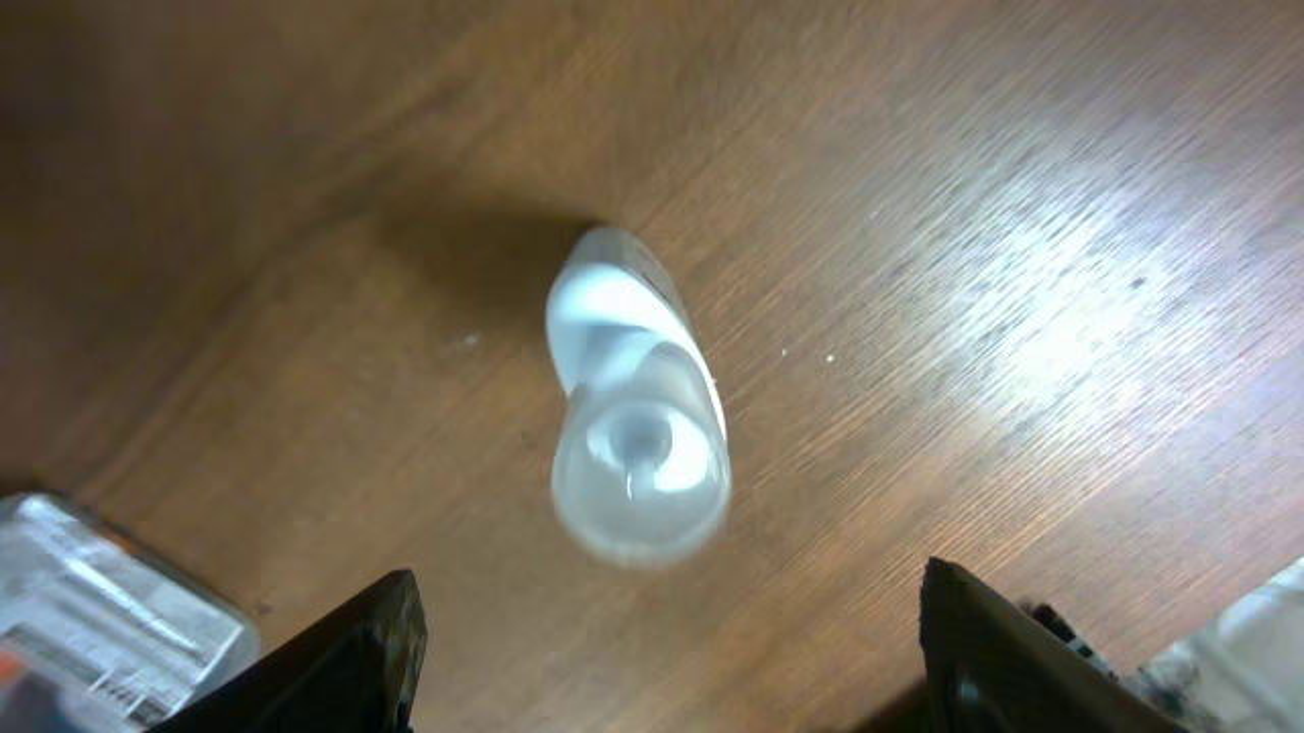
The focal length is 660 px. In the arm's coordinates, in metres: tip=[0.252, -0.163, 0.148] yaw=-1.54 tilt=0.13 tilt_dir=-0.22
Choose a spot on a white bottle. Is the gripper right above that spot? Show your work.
White bottle: pixel (640, 465)
Where the gripper would land: (639, 468)
Error right in the picture ≈ 0.000 m
Error up in the picture ≈ 0.001 m
Picture right, in the arm's axes = (cos(yaw), sin(yaw)) = (cos(-1.54), sin(-1.54)) = (0.031, -1.000)
Picture up, in the arm's axes = (-sin(yaw), cos(yaw)) = (1.000, 0.031)
Move = error right · picture right + error up · picture up = 0.000 · (0.031, -1.000) + 0.001 · (1.000, 0.031) = (0.001, 0.000) m
Target = tip + move = (0.252, -0.163) + (0.001, 0.000) = (0.253, -0.163) m
Length of the move = √(0.001² + 0.000²) = 0.001 m
Lined up (within 0.02 m)? 0.001 < 0.02, so yes
